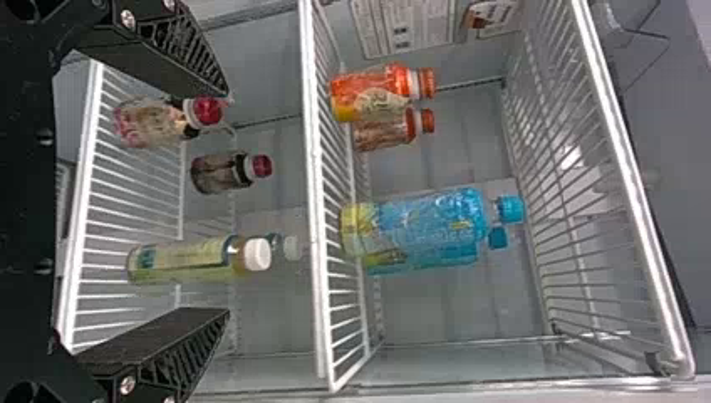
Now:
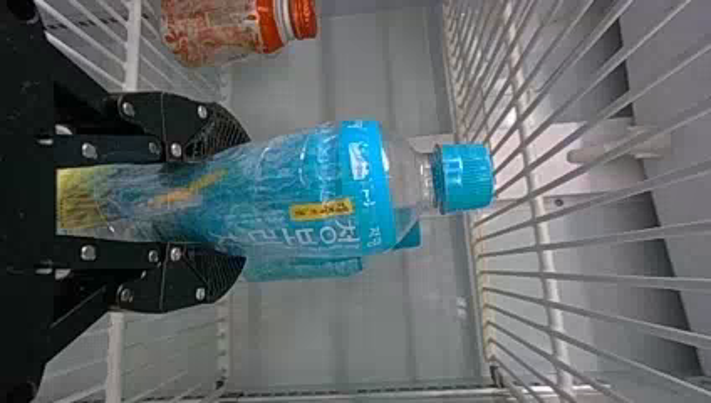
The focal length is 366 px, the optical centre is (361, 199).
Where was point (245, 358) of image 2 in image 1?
[390, 325]
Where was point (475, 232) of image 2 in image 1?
[534, 240]
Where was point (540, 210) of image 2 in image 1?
[571, 224]
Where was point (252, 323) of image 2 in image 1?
[392, 303]
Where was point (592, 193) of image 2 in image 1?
[611, 211]
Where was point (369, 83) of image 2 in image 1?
[455, 146]
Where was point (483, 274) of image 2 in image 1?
[541, 266]
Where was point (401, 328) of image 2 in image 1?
[489, 303]
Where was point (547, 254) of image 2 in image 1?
[576, 245]
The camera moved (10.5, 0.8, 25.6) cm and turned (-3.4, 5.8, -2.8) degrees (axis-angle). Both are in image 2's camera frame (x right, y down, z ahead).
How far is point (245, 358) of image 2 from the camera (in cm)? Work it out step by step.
Match in image 1: (390, 325)
Lens distortion: small
Corrected for the turn = (390, 325) rotated by (3.4, -5.8, 2.8) degrees = (347, 301)
Parallax in x = 347 − 245 = 102 px
Pixels from centre = 347 − 361 = -14 px
Depth = (focal length × move right − pixels from centre × move ahead) ÷ parallax = (366 × 10.5 − (-14) × 25.6) ÷ 102 = (3843 − (-358.4)) ÷ 102 = 4201.4 ÷ 102 = 41.2 cm
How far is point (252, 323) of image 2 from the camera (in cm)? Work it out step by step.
Match in image 1: (392, 303)
Lens distortion: small
Corrected for the turn = (392, 303) rotated by (3.4, -5.8, 2.8) degrees = (350, 280)
Parallax in x = 350 − 252 = 98 px
Pixels from centre = 350 − 361 = -11 px
Depth = (focal length × move right − pixels from centre × move ahead) ÷ parallax = (366 × 10.5 − (-11) × 25.6) ÷ 98 = (3843 − (-281.6)) ÷ 98 = 4124.6 ÷ 98 = 42.1 cm
